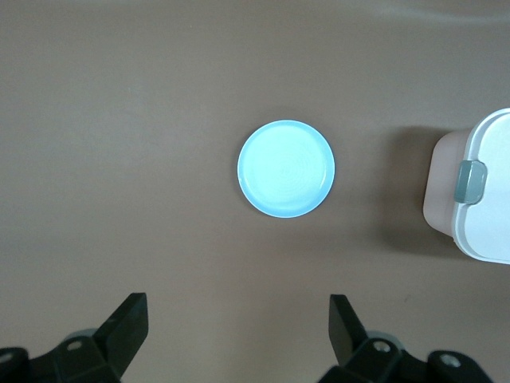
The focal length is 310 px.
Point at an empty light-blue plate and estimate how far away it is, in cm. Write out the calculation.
Pixel: (285, 169)
Endpoints: (278, 120), (294, 217)
Span in pixels = sqrt((294 - 278)^2 + (217 - 120)^2) = 98 px
Real span ≈ 18.8 cm
Distance = focal length * real span / span in pixels = 310 * 18.8 / 98 = 59.5 cm
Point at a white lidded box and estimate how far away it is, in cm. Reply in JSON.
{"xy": [478, 231], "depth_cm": 47.1}
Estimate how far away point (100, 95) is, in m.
0.58
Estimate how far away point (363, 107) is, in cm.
60.0
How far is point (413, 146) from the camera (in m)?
0.61
